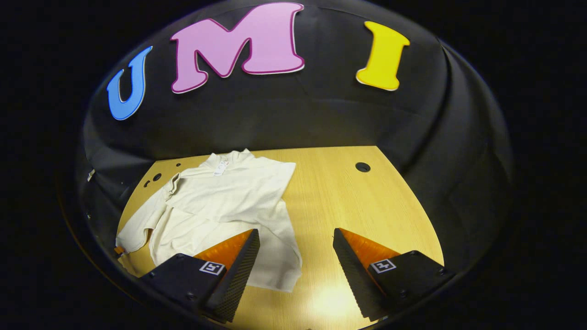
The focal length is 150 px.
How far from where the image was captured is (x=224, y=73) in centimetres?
26.8

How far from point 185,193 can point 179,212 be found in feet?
0.270

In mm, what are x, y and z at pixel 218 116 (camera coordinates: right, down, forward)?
(-234, -185, 392)

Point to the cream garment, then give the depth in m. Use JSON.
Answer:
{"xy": [224, 201], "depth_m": 0.358}

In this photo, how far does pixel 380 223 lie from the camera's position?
0.302m

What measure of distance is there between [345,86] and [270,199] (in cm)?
41.5

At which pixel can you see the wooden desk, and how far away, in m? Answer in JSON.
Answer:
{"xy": [367, 206], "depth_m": 0.351}

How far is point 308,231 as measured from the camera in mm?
309

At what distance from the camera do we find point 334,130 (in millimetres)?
502

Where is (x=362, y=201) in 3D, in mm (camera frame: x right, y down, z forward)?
(186, 101, 367)

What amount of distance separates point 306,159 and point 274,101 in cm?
24.9

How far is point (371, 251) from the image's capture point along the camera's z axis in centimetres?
8.6

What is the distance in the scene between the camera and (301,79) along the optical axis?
32.8 cm

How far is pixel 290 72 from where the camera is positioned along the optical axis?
0.306m

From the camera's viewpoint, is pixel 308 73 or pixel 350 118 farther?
pixel 350 118

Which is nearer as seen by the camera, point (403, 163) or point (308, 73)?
point (308, 73)

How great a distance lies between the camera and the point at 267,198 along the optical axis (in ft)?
1.145

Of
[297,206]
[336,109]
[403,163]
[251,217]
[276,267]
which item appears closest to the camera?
[276,267]

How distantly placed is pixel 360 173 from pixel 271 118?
0.350m
